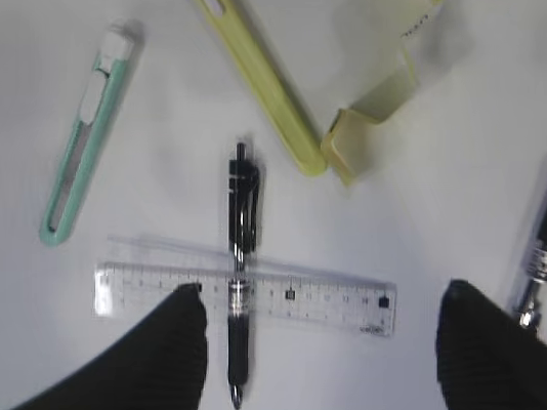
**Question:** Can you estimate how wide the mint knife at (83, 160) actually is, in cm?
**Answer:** About 2 centimetres.

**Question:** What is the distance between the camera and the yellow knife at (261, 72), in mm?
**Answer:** That's 254 millimetres.

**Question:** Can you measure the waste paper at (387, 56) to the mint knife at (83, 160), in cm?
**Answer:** About 18 centimetres, straight-line.

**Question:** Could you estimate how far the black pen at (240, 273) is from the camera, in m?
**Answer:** It's 0.27 metres away.

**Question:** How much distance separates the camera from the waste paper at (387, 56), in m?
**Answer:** Close to 0.25 metres.

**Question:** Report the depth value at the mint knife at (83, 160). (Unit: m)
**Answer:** 0.29 metres.

